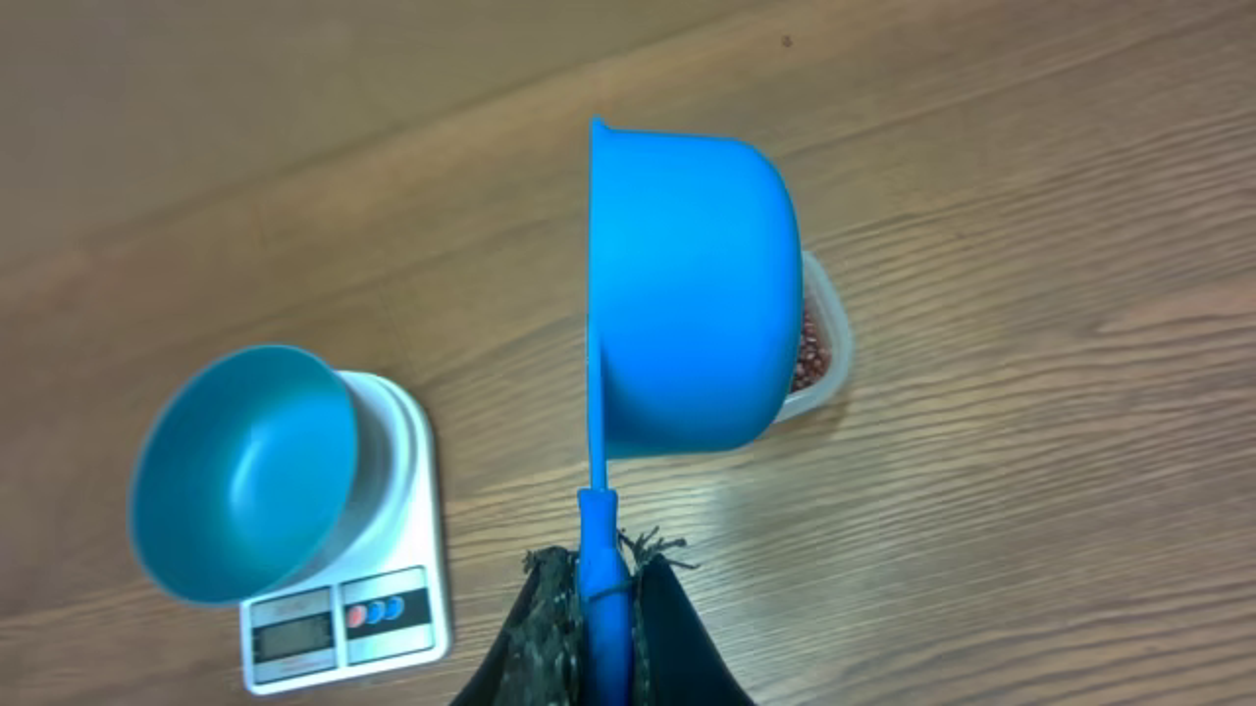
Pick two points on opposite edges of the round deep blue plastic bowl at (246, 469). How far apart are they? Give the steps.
Real size ≈ 16.7 cm
Edge pixels: (168, 589), (320, 360)
Size in pixels = √((320 − 168)² + (589 − 360)²) = 275 px
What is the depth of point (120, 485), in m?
0.55
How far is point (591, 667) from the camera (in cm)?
6.9
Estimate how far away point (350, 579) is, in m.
0.45
